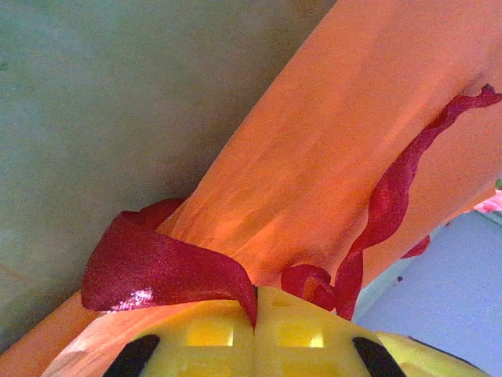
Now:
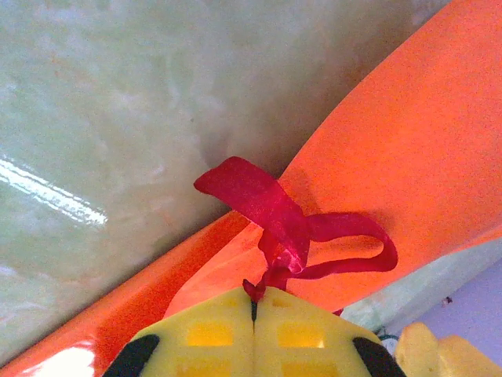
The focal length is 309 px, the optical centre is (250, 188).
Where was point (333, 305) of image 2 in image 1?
hidden
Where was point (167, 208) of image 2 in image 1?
[4, 255]
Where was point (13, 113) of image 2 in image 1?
out of view
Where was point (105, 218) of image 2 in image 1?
out of view
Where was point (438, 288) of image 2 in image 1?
[392, 271]
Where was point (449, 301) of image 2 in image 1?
[400, 280]
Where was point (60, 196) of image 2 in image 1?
out of view
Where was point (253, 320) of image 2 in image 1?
on the gripper
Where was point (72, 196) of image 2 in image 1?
out of view
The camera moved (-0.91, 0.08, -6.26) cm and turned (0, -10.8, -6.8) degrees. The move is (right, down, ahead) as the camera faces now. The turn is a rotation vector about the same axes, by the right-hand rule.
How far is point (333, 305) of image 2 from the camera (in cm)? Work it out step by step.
In image 1: hidden, so can't triangulate
Estimated depth ≈ 24.5 cm
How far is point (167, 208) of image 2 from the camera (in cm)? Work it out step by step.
In image 1: (4, 255)
Lens distortion: small
Corrected for the turn = (4, 255) rotated by (0, 10.8, 6.8) degrees = (82, 224)
Shift in x = 82 - 167 = -85 px
Pixels from centre = 82 - 250 = -168 px
Depth = (focal length × move right - pixels from centre × move ahead) / shift = (309 × (-0.91) - (-168) × (-6.26)) / (-85) = (-281.19 - 1051.68) / (-85) = -1332.87 / (-85) = 15.7 cm
